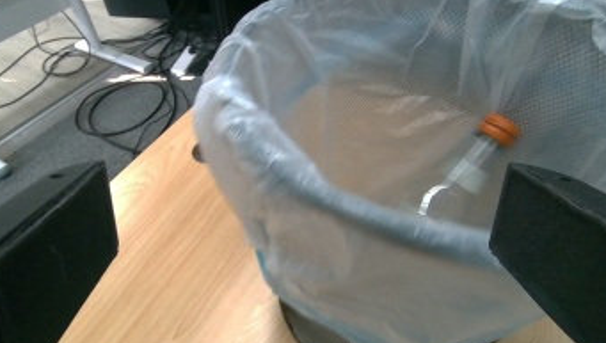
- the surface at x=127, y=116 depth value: 1.59 m
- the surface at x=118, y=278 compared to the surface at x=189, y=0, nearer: the surface at x=118, y=278
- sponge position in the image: not in frame
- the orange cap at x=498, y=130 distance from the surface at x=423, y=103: 0.06 m
